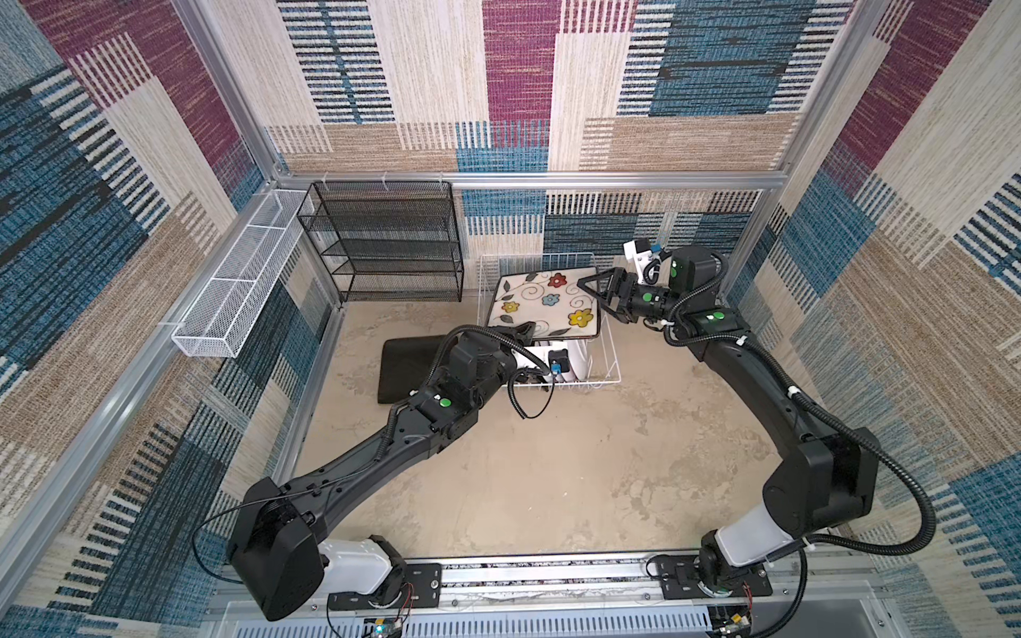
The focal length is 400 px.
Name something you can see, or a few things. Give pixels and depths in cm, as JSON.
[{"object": "black mesh shelf rack", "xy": [378, 241], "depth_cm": 112.5}]
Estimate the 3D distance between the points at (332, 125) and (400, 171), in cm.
16.2
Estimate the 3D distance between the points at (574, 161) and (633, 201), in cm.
20.1
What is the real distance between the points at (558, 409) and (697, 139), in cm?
70.1
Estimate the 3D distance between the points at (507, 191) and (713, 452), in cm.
78.4
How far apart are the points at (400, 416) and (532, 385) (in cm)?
46.3
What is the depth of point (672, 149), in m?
0.930
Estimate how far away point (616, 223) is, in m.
1.094
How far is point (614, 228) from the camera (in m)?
1.113
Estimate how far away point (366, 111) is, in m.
0.846
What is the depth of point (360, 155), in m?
0.921
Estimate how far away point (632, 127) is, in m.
0.887
